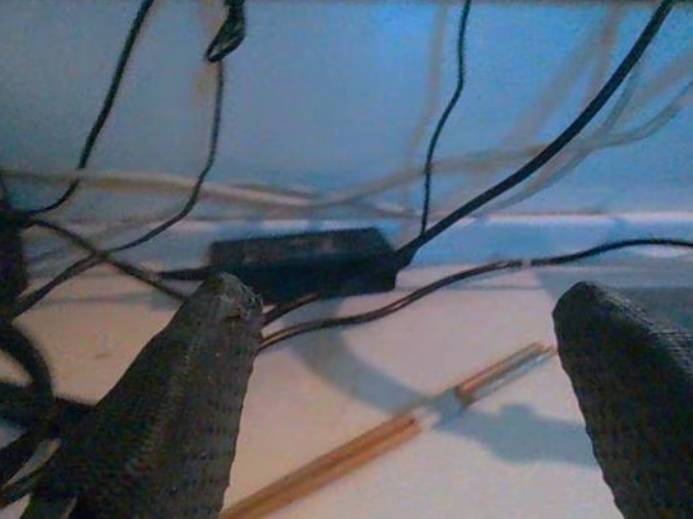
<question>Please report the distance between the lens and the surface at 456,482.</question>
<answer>About 239 millimetres.</answer>
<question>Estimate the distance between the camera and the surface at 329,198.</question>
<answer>Somewhere near 401 millimetres.</answer>
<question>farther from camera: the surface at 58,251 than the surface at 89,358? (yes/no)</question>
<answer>Yes</answer>
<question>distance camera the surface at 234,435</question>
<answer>The surface at 234,435 sits about 87 millimetres away.</answer>
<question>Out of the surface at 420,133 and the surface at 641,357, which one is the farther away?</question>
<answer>The surface at 420,133, it's more distant.</answer>
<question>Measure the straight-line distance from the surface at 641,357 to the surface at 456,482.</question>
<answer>It's about 189 millimetres.</answer>
